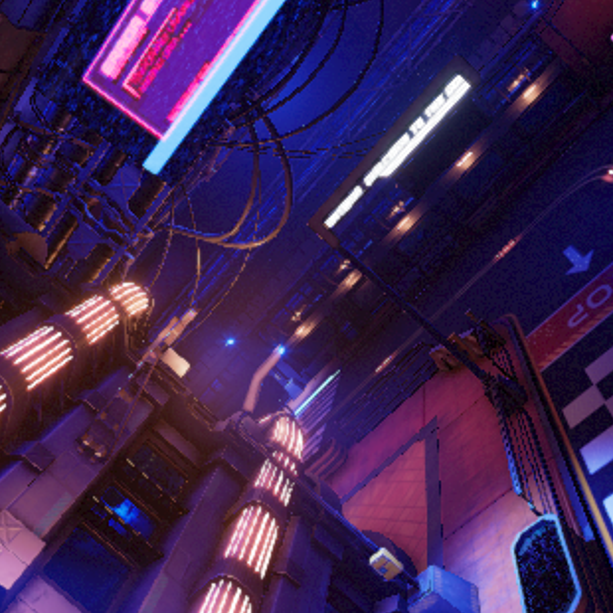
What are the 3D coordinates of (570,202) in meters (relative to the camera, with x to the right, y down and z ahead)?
(10.70, -4.24, 26.31)

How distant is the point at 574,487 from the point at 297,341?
3130cm

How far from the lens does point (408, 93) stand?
37.0 meters

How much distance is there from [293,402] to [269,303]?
703 cm

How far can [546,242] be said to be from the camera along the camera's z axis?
2510 centimetres

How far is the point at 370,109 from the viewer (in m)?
36.7

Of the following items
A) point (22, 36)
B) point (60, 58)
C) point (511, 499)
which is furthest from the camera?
point (60, 58)

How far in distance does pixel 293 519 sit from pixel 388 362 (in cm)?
1878

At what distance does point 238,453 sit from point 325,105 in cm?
4837

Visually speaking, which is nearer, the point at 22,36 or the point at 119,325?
the point at 22,36

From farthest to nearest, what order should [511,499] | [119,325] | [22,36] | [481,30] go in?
[481,30] → [511,499] → [119,325] → [22,36]

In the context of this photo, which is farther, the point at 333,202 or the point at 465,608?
the point at 333,202

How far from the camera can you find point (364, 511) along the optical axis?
64.8 feet

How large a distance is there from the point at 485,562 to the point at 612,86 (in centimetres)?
3005

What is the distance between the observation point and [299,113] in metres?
59.3

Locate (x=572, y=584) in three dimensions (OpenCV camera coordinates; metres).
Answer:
(3.90, 4.10, 9.57)

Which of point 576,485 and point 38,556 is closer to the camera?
point 38,556

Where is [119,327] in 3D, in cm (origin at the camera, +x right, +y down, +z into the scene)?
(-373, 41, 1238)

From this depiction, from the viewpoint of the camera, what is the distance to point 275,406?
1621 inches

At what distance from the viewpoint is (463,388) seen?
67.4 feet

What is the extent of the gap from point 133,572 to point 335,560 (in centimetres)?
442

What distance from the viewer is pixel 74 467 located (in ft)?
32.3

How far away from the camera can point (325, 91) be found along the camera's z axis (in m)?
56.1
